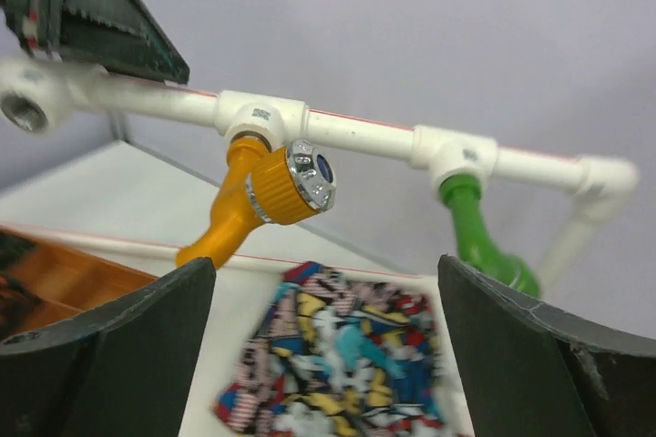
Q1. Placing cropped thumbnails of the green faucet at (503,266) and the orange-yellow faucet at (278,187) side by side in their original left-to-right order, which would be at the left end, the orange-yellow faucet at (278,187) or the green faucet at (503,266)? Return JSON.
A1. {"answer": "the orange-yellow faucet"}

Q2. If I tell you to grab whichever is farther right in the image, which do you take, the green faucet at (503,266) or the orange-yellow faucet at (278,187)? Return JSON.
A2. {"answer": "the green faucet"}

